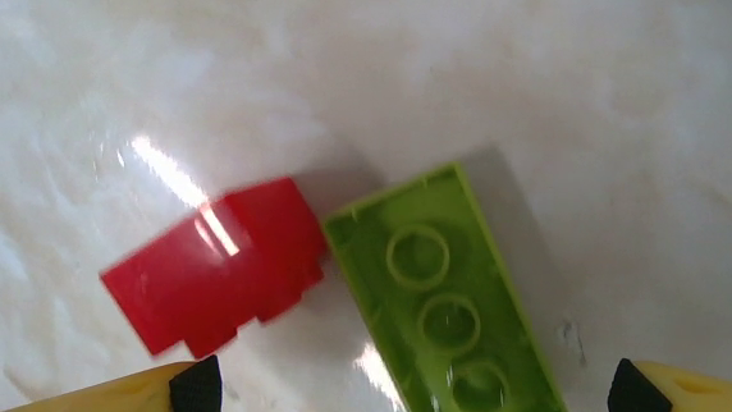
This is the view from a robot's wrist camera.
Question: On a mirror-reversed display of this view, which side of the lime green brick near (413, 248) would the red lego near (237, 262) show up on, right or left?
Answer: Right.

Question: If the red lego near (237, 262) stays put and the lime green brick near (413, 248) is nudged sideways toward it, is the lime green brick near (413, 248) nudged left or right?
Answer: Left.

